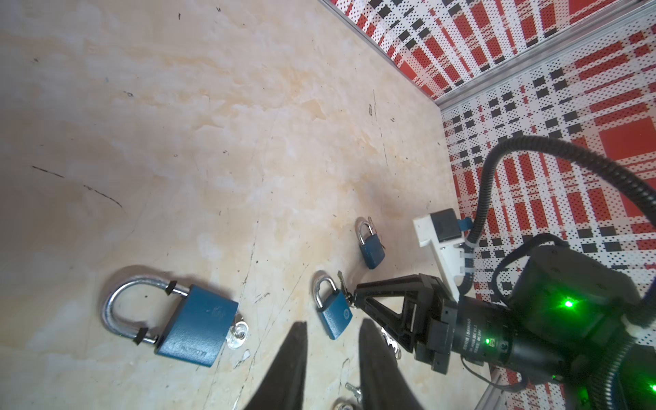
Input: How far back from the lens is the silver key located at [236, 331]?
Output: 19.8 cm from the camera.
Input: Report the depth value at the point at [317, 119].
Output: I'd estimate 32.2 cm.
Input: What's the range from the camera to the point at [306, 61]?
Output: Somewhere near 33.1 cm.
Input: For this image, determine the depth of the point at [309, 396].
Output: Somewhere near 23.3 cm.
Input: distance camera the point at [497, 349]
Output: Estimated at 22.1 cm.
